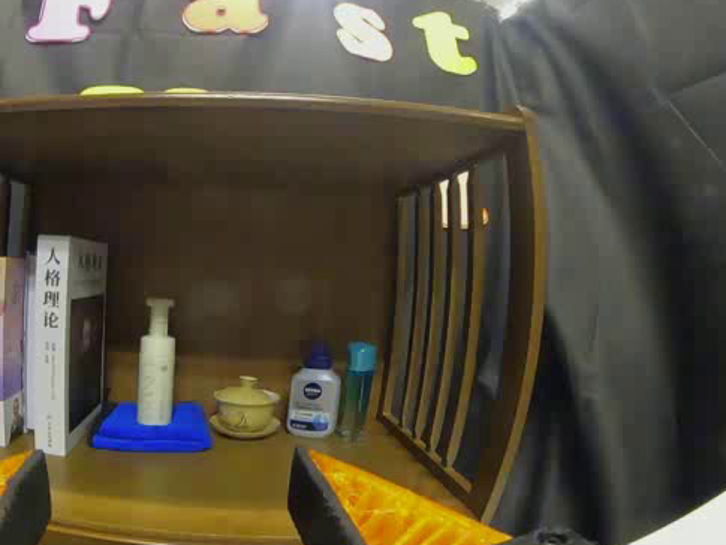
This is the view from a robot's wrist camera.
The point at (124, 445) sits 17.9 in from the camera.
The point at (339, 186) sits 25.6 in from the camera.
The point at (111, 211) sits 24.1 in from the camera.
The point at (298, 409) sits 23.1 in from the camera.
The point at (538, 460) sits 41.4 in from the camera.
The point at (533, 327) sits 14.8 in from the camera.
